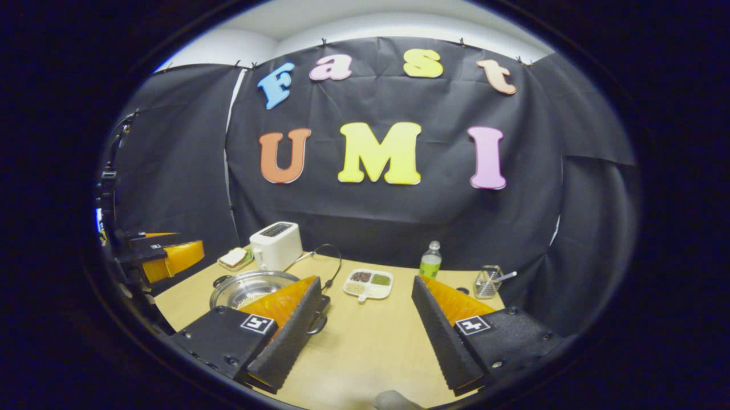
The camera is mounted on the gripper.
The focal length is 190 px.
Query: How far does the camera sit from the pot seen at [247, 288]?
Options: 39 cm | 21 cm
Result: 39 cm
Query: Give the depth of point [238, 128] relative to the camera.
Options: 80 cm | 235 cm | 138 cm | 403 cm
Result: 80 cm
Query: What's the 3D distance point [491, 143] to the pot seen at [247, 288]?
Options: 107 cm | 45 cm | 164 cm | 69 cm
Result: 107 cm
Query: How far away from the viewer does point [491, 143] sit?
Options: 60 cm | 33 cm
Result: 60 cm
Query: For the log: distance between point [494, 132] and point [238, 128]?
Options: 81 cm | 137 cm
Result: 137 cm
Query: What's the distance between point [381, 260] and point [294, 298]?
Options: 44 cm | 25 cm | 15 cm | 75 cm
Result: 75 cm
